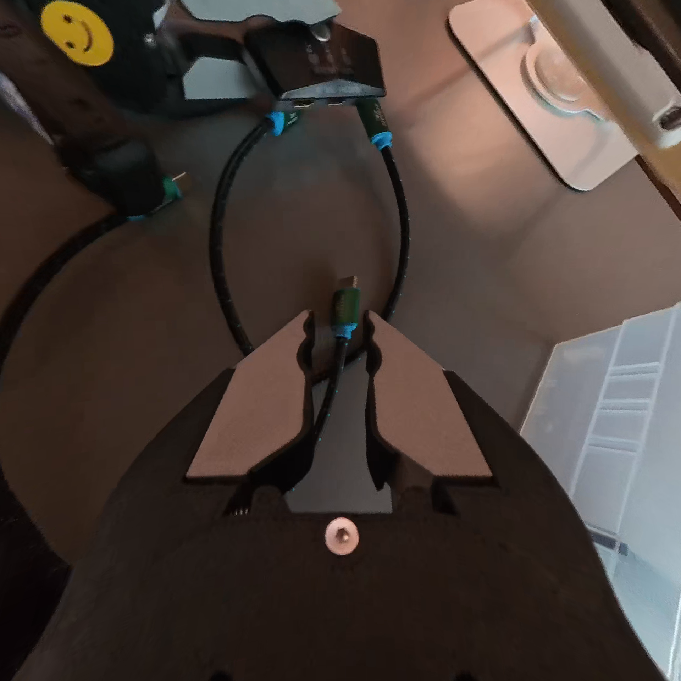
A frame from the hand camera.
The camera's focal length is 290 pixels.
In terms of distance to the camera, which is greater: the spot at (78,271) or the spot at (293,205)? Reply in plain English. The spot at (293,205) is the farther one.
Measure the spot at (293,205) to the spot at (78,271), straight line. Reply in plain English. I get 0.134 m.
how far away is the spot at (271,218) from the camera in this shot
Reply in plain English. That's 0.196 m.
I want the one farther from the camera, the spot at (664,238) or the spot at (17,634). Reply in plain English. The spot at (664,238) is the more distant one.
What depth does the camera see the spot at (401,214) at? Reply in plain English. It's roughly 0.213 m from the lens.
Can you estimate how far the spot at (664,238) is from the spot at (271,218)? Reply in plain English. About 0.405 m apart.
